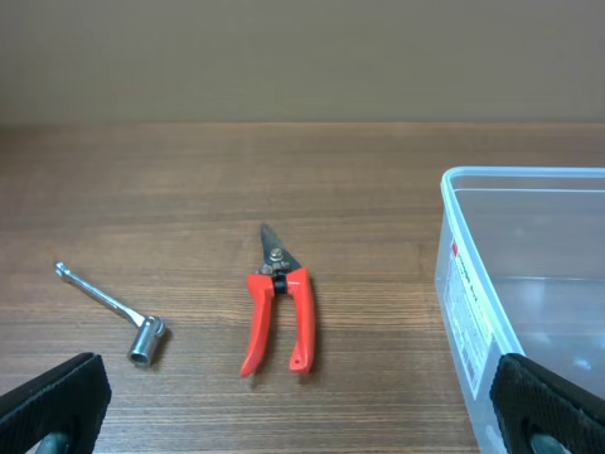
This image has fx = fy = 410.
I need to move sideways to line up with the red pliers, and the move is 1.9 cm left.
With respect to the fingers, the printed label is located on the right.
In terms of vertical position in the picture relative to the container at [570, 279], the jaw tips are further down.
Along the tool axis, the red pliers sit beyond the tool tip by 21.6 cm.
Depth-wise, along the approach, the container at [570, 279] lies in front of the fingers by 21.2 cm.
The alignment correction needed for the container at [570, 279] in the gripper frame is 21.9 cm right and 11.3 cm down.
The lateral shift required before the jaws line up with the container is 21.9 cm right.
